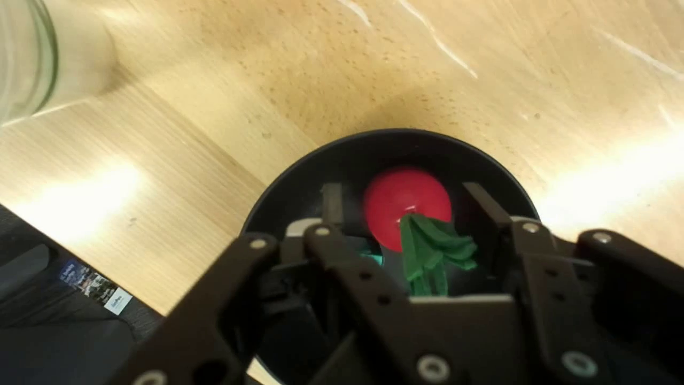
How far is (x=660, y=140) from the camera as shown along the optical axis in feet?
0.86

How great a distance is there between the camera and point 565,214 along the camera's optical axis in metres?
0.27

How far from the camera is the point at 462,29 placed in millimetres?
245

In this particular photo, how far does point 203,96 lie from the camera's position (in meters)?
0.26

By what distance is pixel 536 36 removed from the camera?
24.7 centimetres

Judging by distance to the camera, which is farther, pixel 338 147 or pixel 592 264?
pixel 338 147

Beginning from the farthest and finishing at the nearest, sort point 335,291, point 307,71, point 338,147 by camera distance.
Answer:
point 307,71 → point 338,147 → point 335,291

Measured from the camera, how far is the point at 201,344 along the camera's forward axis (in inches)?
3.15

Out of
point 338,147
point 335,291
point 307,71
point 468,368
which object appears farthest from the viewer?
point 307,71

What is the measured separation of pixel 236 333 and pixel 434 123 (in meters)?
0.20

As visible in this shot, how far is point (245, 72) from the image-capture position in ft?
0.82

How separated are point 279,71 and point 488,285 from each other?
7.46 inches

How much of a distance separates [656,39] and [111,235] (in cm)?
38.2

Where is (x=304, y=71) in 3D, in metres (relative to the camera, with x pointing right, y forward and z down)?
(-0.025, 0.252, -0.079)

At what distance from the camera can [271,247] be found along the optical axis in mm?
114

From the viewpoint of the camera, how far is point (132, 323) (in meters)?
1.13

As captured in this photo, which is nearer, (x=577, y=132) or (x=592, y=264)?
(x=592, y=264)

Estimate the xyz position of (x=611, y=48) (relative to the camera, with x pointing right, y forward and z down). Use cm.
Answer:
(17.0, 24.9, -9.2)

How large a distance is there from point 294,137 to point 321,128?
0.062 ft

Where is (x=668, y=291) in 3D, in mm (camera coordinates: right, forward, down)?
(78, 95, 23)

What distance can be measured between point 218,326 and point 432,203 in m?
0.17

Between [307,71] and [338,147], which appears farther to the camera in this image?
[307,71]

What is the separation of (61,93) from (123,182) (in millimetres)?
77
